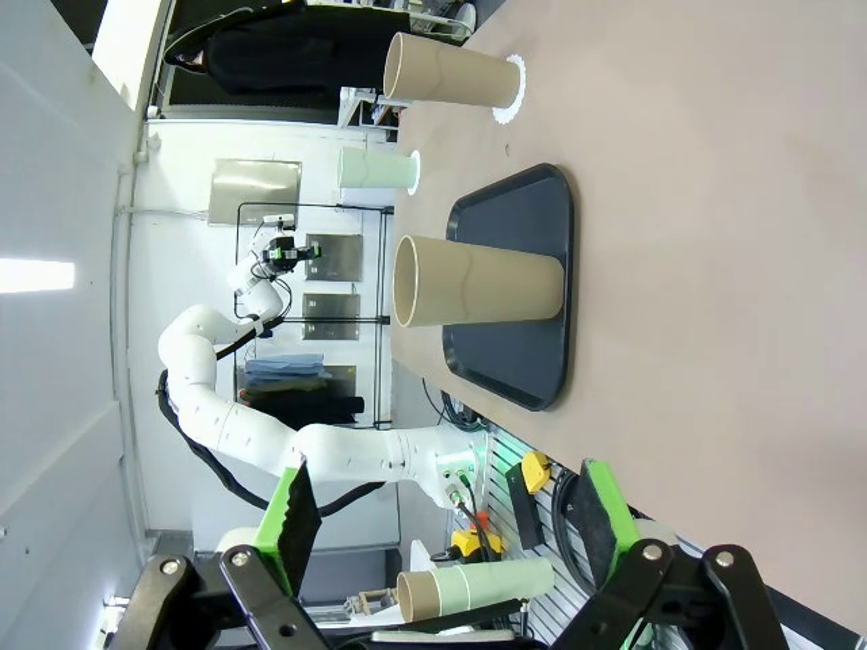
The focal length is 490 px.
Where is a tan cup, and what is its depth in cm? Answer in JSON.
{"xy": [473, 283], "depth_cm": 43.7}
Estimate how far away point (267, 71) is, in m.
2.118
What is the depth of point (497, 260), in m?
0.452
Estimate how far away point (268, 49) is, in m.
2.032
